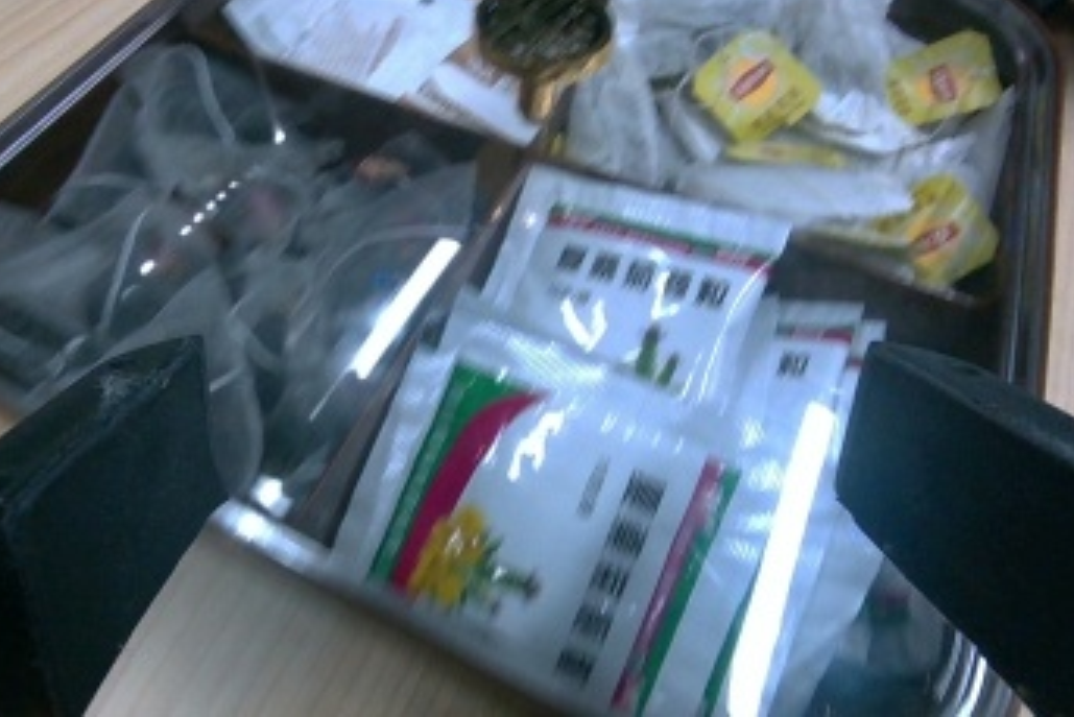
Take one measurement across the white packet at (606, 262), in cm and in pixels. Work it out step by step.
True size: about 6.7 cm
Endpoints: (511, 225), (750, 318)
Apparent size = sqrt((750 - 511)^2 + (318 - 225)^2) = 256 px
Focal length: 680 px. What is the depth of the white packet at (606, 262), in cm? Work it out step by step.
Depth = focal length * true size / apparent size = 680 * 6.7 / 256 = 17.8 cm
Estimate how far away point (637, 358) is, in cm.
16.2
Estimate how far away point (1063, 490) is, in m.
0.063
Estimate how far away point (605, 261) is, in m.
0.173
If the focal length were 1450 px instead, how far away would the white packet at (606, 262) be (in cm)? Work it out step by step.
Depth = focal length * true size / apparent size = 1450 * 6.7 / 256 = 37.9 cm
